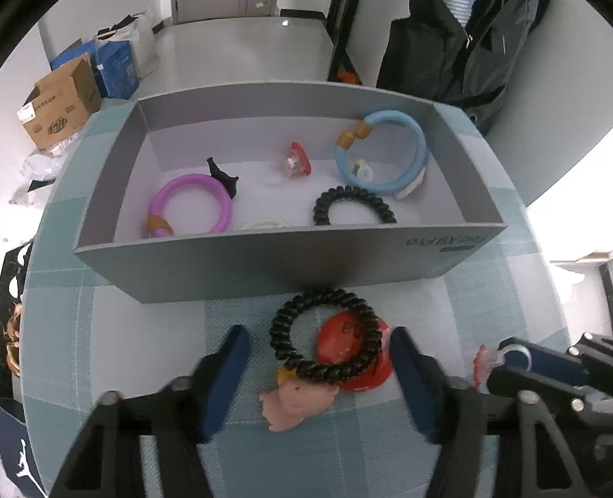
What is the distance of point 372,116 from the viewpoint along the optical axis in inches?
5.63

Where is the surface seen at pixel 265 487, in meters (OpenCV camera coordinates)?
(-0.022, 0.114, 0.087)

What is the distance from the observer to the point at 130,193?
0.370 feet

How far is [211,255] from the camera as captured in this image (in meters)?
0.085

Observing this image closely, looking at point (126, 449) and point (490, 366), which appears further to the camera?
point (490, 366)

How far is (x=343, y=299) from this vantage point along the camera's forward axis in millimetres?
129

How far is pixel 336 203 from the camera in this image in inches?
6.45

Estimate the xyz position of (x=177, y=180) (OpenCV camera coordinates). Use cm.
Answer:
(-8.1, -4.4, 14.7)

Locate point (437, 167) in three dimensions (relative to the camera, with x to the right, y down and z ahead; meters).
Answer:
(0.081, -0.052, 0.145)

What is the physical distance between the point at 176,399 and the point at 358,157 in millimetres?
175

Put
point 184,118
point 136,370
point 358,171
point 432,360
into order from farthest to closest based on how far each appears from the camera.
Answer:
point 358,171 > point 184,118 > point 136,370 > point 432,360

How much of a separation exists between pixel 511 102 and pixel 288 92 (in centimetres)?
39.3

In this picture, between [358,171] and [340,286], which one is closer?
[340,286]

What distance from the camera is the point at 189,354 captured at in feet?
0.374

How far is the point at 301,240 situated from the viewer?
0.085 meters

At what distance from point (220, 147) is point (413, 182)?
126 mm

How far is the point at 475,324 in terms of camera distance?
0.458 feet

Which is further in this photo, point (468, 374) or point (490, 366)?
point (468, 374)

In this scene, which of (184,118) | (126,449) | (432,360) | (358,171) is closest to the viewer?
(126,449)

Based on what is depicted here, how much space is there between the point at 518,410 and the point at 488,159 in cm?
26.5

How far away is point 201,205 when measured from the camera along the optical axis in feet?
0.491

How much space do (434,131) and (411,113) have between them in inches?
0.73

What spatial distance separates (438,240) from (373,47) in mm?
1042
